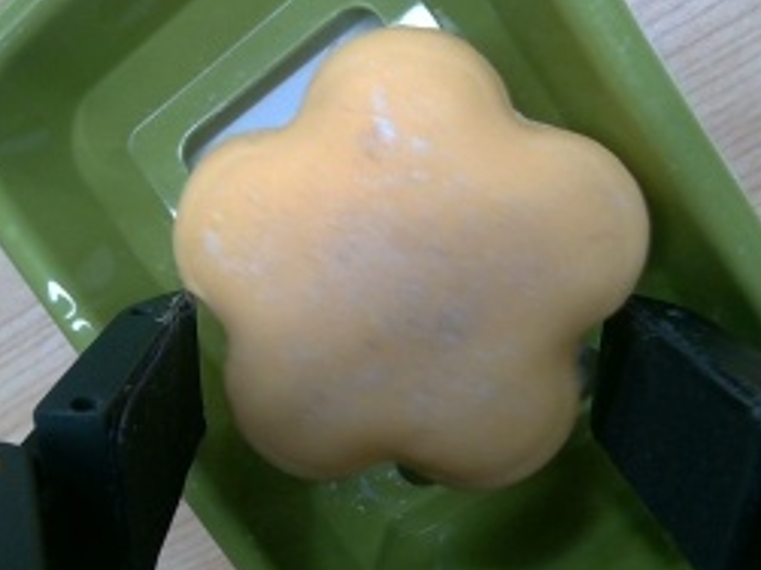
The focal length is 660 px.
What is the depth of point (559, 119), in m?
0.110
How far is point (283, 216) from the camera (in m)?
0.074
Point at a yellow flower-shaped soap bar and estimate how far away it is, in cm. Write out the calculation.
Location: (410, 228)
Endpoints: (227, 143), (573, 409)
Size in pixels = √((573 - 227)² + (409 - 143)²) = 436 px
Physical size ≈ 5.1 cm
Depth = focal length × physical size / size in pixels = 660 × 5.1 / 436 = 7.7 cm
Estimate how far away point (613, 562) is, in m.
0.101
